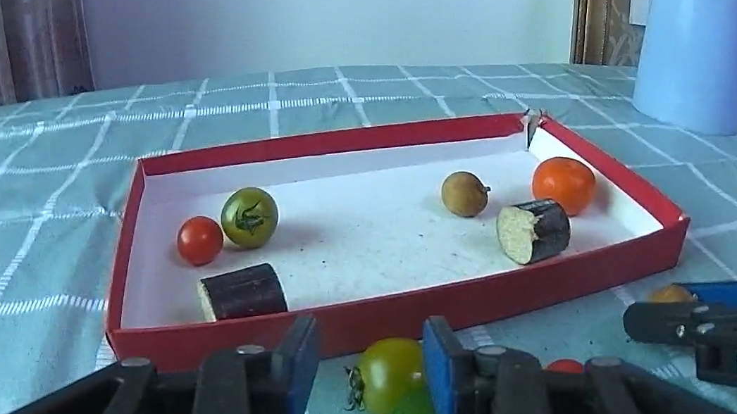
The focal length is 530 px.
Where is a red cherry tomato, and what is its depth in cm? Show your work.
Location: (198, 238)
Opposite edges: (200, 216), (200, 265)
Size in pixels = 265 − 216 = 49 px
Physical size ≈ 2.8 cm
Depth = focal length × physical size ÷ size in pixels = 530 × 2.8 ÷ 49 = 30.3 cm
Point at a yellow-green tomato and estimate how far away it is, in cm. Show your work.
Location: (249, 219)
Opposite edges: (233, 242), (266, 192)
Size in pixels = √((266 − 233)² + (242 − 192)²) = 60 px
Physical size ≈ 3.5 cm
Depth = focal length × physical size ÷ size in pixels = 530 × 3.5 ÷ 60 = 30.9 cm
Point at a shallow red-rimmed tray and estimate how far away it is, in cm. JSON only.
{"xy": [366, 251], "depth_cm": 30.8}
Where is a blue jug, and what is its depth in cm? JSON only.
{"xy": [691, 79], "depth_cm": 52.1}
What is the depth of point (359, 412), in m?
0.20
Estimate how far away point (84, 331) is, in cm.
23.7
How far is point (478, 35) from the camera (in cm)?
118.8
